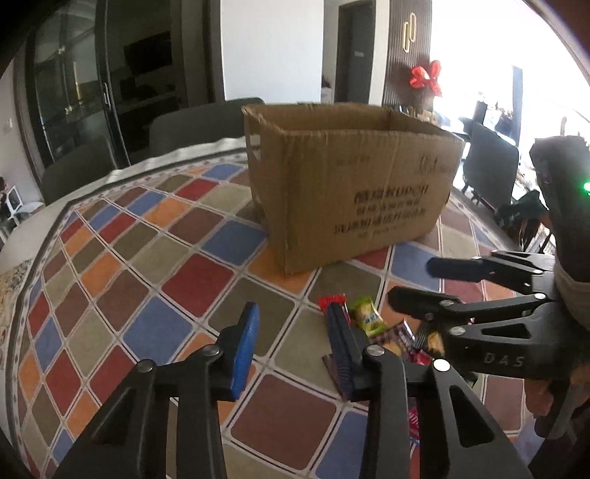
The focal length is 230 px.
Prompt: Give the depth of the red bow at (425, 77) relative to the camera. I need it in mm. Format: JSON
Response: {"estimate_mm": 1632}

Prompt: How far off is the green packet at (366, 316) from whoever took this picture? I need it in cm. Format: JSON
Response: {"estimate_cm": 19.5}

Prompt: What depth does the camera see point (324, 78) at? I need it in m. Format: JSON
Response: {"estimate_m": 2.875}

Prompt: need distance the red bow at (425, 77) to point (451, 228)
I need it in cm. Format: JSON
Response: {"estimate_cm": 262.1}

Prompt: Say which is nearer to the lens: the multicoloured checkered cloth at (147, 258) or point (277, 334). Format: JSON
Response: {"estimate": "point (277, 334)"}

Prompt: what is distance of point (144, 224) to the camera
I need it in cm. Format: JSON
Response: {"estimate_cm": 31.1}

